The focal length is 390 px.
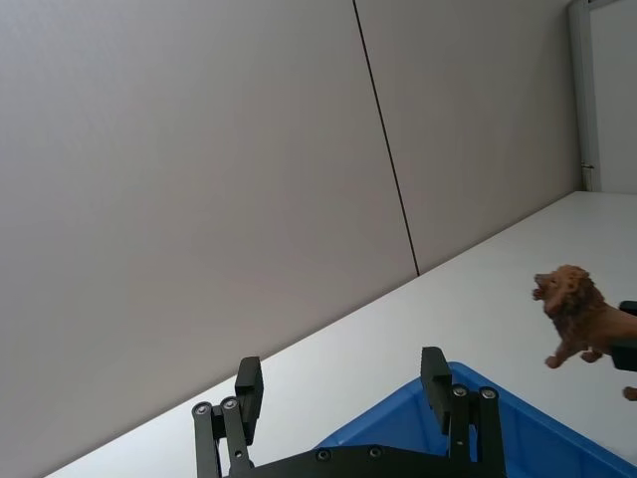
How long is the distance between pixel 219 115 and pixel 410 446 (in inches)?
15.90

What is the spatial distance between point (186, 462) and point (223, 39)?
472 millimetres

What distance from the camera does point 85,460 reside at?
44.1 cm

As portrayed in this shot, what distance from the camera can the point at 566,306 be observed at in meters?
0.227

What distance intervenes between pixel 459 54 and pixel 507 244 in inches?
12.77

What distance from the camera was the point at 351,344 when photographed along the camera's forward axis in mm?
522

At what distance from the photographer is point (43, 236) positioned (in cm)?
41.3

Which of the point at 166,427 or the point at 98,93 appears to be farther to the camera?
the point at 166,427

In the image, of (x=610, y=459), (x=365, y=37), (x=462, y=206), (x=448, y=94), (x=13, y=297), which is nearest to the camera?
(x=610, y=459)

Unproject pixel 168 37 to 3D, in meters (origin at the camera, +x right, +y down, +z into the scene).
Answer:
(-0.171, -0.221, 0.439)

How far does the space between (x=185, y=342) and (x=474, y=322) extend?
1.197ft

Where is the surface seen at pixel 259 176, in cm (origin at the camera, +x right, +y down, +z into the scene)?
(-7.9, -7.3, 50.8)

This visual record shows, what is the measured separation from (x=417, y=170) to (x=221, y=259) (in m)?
0.331

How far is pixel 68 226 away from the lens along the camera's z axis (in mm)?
422

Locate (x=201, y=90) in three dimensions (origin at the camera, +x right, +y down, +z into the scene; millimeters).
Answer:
(-140, -169, 462)

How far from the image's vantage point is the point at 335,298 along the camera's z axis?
1.925 ft

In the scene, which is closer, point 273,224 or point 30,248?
point 30,248

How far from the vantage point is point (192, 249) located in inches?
19.01

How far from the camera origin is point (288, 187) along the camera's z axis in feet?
1.731

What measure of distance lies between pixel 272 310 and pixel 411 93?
38.2cm

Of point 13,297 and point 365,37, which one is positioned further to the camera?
point 365,37

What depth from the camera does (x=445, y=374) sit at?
16.0cm

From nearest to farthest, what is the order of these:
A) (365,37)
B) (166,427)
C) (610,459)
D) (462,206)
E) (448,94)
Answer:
(610,459) < (166,427) < (365,37) < (448,94) < (462,206)
